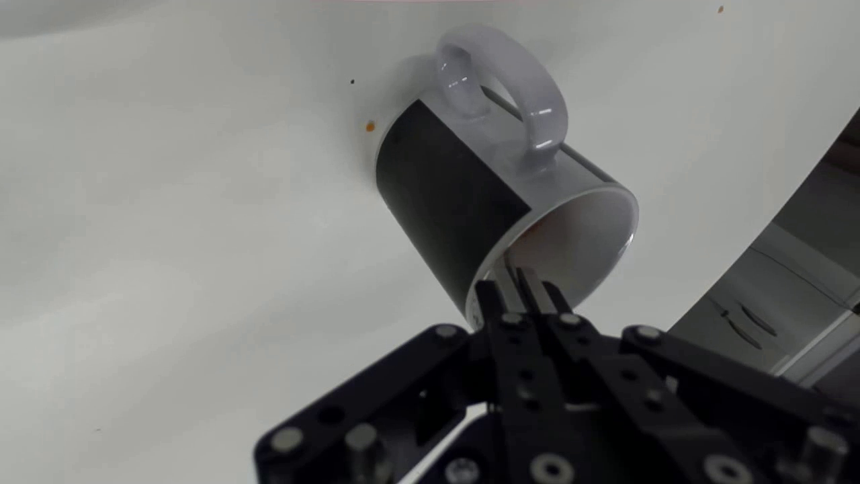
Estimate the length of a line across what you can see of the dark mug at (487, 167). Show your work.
Actual size: about 12.9 cm
Endpoints: (432, 88), (580, 302)
Size in pixels = sqrt((580 - 432)^2 + (302 - 88)^2) = 260 px
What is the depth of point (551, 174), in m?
0.18
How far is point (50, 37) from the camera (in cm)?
14.9
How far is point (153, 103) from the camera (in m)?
0.17
